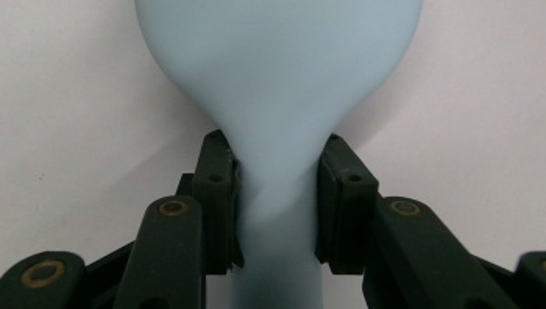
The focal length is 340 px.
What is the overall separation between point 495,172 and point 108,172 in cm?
13.5

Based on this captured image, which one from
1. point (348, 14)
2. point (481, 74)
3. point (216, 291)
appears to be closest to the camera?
point (348, 14)

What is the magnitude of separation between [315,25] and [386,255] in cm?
4.8

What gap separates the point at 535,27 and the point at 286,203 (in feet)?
0.39

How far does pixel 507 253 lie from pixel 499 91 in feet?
0.19

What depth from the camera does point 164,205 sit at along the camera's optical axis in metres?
0.07

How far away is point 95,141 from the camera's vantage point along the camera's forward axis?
10.9 cm

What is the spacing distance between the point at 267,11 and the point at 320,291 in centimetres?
7.0

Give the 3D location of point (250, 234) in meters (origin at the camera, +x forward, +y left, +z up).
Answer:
(0.082, 0.006, -0.020)

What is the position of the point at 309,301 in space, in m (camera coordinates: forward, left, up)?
(0.086, -0.009, -0.037)

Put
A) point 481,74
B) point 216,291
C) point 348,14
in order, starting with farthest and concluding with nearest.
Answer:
point 481,74, point 216,291, point 348,14

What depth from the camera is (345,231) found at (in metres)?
0.08

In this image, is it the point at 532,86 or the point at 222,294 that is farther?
the point at 532,86

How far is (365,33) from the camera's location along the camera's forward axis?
0.235ft

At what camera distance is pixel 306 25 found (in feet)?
0.23

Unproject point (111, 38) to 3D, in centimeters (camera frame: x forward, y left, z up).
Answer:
(11.0, 5.4, 3.9)

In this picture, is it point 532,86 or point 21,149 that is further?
point 532,86

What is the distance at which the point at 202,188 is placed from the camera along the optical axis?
70 millimetres

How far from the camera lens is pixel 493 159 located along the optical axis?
126mm

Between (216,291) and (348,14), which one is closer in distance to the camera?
(348,14)

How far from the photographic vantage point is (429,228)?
0.07 meters

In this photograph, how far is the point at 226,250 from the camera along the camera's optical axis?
2.96 inches
